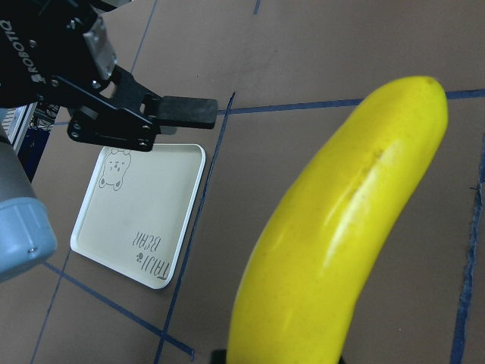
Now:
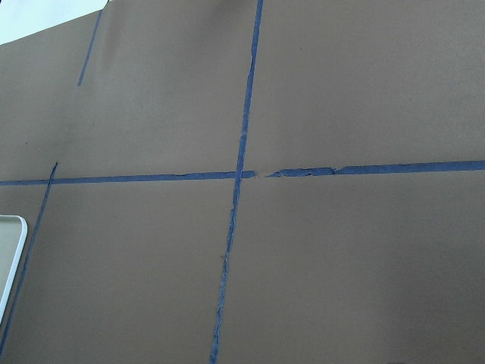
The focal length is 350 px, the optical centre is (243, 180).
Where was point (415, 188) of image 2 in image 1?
out of view
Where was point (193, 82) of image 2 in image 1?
out of view
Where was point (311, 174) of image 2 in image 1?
out of view
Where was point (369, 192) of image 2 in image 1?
out of view
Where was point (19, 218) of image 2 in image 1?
[198, 147]
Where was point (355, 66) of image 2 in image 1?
out of view
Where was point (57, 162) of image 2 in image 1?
[234, 93]
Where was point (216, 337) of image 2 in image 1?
[467, 277]
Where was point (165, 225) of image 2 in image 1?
hidden
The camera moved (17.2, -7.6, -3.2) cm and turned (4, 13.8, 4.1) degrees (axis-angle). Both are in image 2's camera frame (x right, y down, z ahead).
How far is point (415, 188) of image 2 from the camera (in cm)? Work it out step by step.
Same point in image 1: out of view, so can't triangulate
Depth ≈ 36.8 cm
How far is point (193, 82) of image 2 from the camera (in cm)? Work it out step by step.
Same point in image 1: out of view, so can't triangulate
Depth ≈ 57.0 cm
